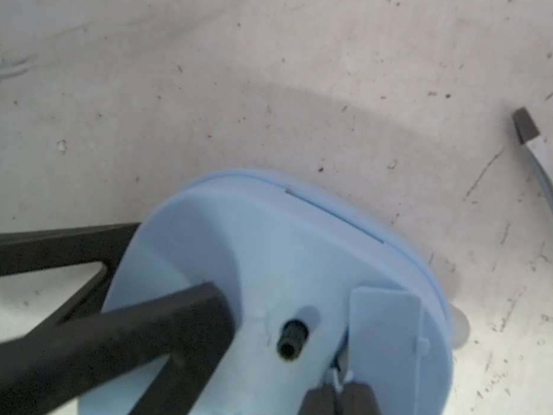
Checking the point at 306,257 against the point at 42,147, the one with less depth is the point at 306,257.
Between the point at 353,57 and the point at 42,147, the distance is 11 cm.
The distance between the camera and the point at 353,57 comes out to 12 cm.
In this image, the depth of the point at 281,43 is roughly 13 cm.
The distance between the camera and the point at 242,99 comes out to 13 cm.
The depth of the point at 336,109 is 13 cm.
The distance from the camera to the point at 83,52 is 14 cm.
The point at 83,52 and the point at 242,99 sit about 6 cm from each other.
